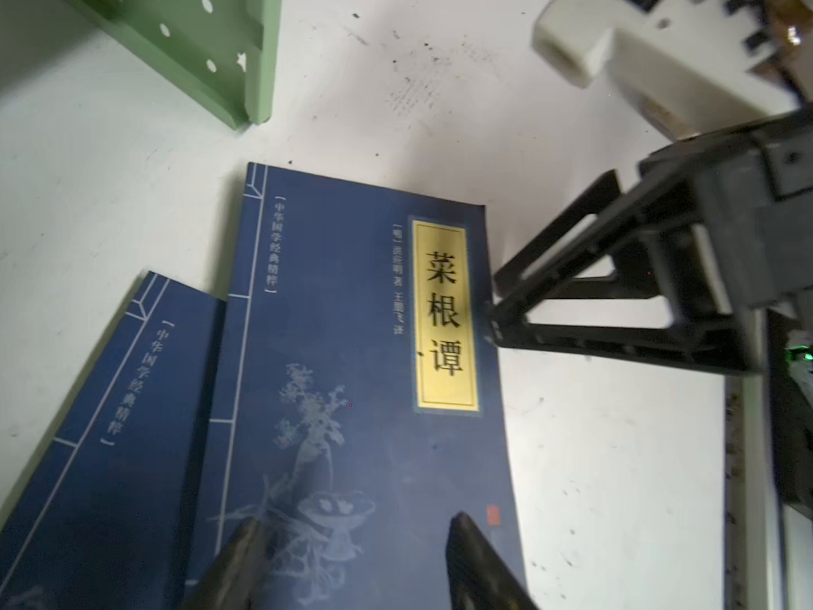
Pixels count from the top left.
| gripper lateral delta to the navy book at (x=77, y=585) | 4 inches left |
| left or right from the fingertips to the yellow label at (x=447, y=389) | Right |
| Up/down to aim the fingers at the navy book at (x=77, y=585) (camera frame) | Down |
| TCP to the yellow label at (x=447, y=389) along tool axis | 3 inches |
| distance camera to the navy book at (x=77, y=585) | 5 inches |
